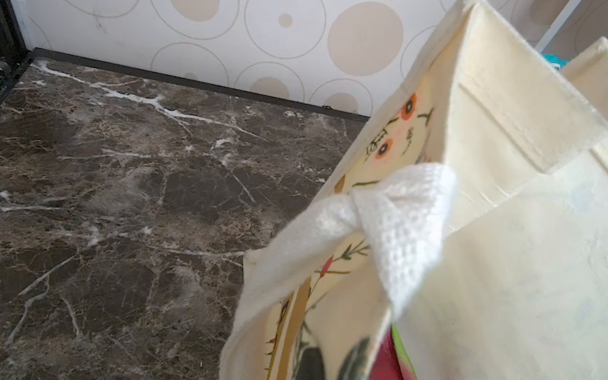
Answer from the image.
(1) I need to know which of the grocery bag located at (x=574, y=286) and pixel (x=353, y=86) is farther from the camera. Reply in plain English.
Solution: Measured from the camera, the farther of the grocery bag located at (x=574, y=286) and pixel (x=353, y=86) is pixel (x=353, y=86).
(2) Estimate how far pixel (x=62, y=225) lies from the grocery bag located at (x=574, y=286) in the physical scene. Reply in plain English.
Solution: As the crow flies, the grocery bag located at (x=574, y=286) to pixel (x=62, y=225) is 15.6 inches.
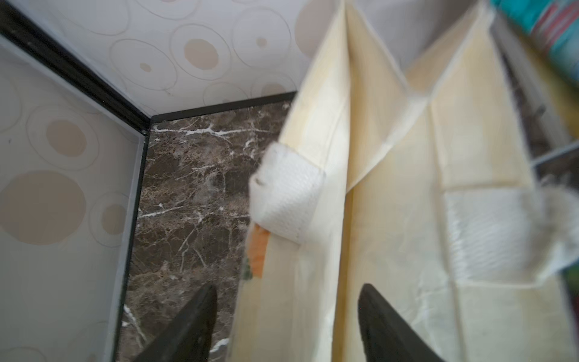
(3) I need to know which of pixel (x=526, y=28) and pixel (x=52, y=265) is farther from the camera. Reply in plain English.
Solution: Measured from the camera, the farther of pixel (x=526, y=28) and pixel (x=52, y=265) is pixel (x=52, y=265).
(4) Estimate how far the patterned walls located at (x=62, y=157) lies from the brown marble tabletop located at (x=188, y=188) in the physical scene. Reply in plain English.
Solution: As the crow flies, the brown marble tabletop located at (x=188, y=188) to the patterned walls located at (x=62, y=157) is 7.7 inches.
